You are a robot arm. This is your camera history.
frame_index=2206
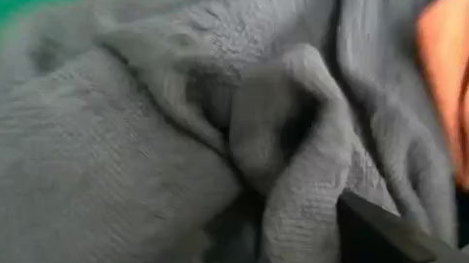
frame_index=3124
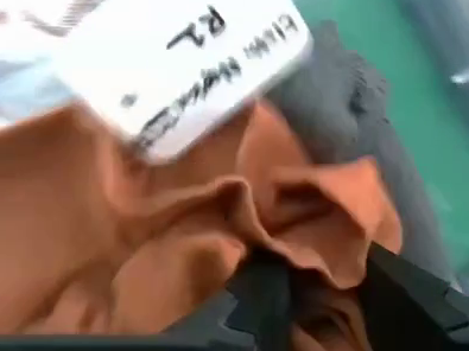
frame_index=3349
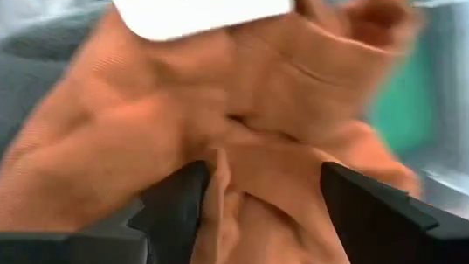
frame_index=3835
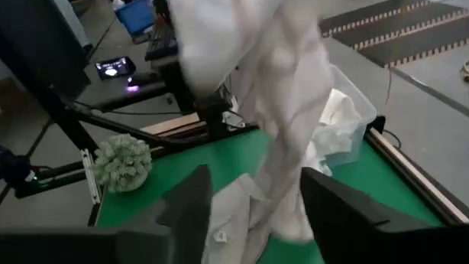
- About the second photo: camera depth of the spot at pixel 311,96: 0.134 m.
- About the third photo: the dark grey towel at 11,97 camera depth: 0.121 m.
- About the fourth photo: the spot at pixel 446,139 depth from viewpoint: 1.653 m.
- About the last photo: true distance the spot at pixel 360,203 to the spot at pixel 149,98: 1.045 m.
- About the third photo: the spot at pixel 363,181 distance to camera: 0.085 m.
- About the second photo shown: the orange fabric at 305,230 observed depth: 0.093 m.
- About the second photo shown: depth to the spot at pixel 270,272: 0.081 m.
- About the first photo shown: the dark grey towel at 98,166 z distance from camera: 0.103 m.
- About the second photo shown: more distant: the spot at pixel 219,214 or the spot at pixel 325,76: The spot at pixel 325,76.
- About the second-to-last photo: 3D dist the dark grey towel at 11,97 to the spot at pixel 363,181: 0.143 m.
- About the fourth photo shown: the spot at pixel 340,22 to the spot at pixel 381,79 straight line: 1.554 m.
